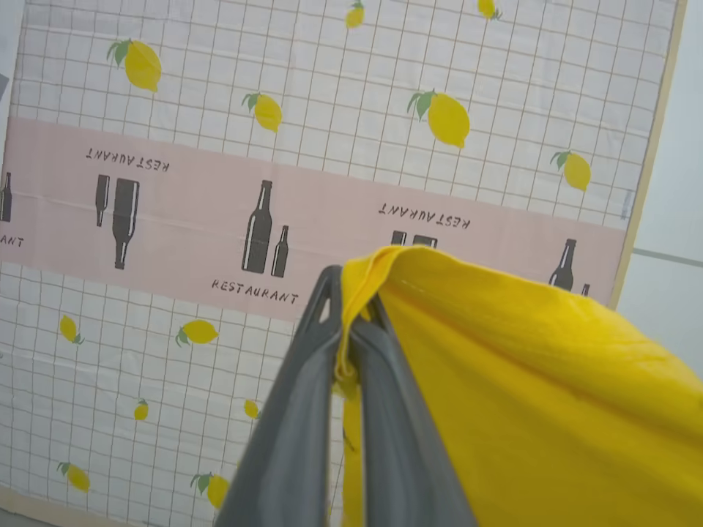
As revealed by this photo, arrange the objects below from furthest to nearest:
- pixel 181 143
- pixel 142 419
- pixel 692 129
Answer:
pixel 692 129 > pixel 142 419 > pixel 181 143

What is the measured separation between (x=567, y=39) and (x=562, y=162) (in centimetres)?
22.5

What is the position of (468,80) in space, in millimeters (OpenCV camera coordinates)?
(215, -339, 653)

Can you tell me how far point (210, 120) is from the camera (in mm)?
648

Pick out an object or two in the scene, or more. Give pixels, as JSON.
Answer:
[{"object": "garment", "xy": [558, 409]}]

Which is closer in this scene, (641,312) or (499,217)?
(499,217)

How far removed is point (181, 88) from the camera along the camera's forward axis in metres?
0.637

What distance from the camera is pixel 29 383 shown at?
72.0cm

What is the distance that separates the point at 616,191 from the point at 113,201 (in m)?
0.976

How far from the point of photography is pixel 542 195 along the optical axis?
0.690 meters

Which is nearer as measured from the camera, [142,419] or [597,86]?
[597,86]

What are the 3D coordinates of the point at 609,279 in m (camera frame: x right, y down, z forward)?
(0.505, 0.032, 0.717)

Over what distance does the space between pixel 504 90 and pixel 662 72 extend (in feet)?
1.003

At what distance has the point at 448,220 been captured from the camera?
0.691 m

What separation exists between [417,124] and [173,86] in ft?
1.528

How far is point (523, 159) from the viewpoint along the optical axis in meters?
0.679

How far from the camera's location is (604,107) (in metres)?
0.668

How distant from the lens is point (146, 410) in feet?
2.398
